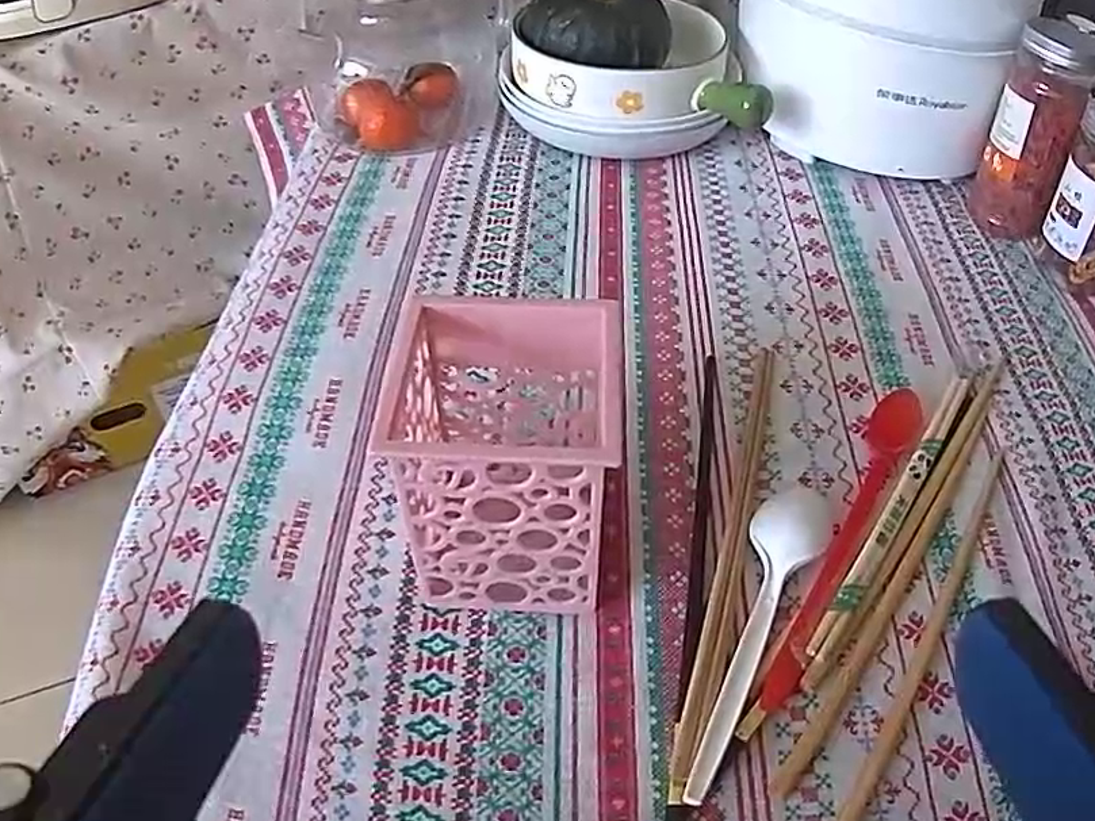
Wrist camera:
<question>A shout from the camera bounces off each object. Which of the squash @ (616,50) or the white spoon @ (765,591) sends its echo back quicker?</question>
<answer>the white spoon</answer>
<question>If you covered the half of the photo that does show the red spoon @ (846,537), which half would stay visible, right or left?</question>
<answer>left</answer>
<question>Would moving the squash @ (616,50) rightward in the camera view bring it horizontally closer to the red spoon @ (846,537)?</question>
<answer>yes</answer>
<question>Switching sharp focus from the white spoon @ (765,591) to the squash @ (616,50), should the focus distance move nearer or farther?</question>
<answer>farther</answer>
